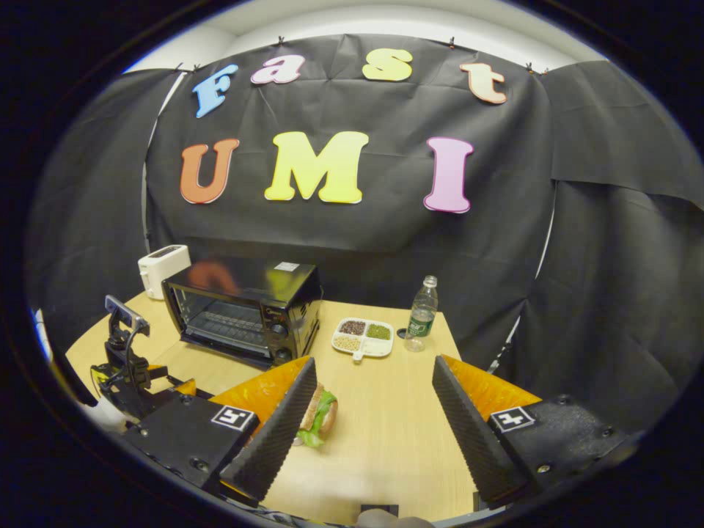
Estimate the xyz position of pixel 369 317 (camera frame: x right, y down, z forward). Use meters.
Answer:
(0.053, 0.187, 0.700)

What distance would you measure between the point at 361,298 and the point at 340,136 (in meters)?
0.663

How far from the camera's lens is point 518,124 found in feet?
1.830

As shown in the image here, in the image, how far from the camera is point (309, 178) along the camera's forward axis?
2.467 ft

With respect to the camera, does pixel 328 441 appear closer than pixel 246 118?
Yes

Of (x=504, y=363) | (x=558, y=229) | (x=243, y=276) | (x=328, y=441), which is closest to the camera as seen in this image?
(x=328, y=441)

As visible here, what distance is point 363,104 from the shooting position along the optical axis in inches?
25.35

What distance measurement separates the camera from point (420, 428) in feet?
1.021

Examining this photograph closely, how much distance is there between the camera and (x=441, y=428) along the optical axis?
0.305 metres

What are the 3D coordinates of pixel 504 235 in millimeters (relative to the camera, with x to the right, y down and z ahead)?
(546, -122, 709)

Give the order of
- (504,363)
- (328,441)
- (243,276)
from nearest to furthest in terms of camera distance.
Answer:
(328,441) < (243,276) < (504,363)

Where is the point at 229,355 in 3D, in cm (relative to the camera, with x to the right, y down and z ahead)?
(-29.7, 24.2, 46.4)

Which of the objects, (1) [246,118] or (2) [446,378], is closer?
(2) [446,378]

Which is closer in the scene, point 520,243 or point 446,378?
point 446,378

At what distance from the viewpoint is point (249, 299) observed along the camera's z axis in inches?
16.38

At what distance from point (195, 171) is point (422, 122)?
2.968ft

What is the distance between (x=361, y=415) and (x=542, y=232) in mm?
908

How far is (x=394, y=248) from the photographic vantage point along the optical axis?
786mm

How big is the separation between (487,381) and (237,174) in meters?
0.958

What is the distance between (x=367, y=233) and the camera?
2.569ft

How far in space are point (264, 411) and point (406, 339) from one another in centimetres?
53.3

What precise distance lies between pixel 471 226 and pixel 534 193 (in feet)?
1.044

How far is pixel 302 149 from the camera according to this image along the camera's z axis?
722 mm
